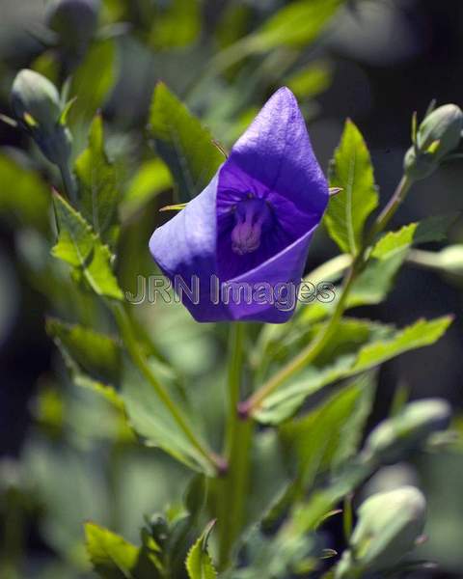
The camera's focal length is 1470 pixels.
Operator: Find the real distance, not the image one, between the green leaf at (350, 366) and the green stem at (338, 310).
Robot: 1.6 centimetres
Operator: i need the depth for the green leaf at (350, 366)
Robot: 30.8 centimetres
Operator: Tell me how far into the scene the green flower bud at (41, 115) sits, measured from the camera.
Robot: 29.8 centimetres
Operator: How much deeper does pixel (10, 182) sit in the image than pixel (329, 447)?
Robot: 6.7 centimetres
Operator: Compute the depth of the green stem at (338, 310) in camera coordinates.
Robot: 29.8 centimetres
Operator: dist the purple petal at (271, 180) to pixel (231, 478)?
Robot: 8.2 centimetres
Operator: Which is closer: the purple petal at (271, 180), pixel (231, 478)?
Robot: The purple petal at (271, 180)
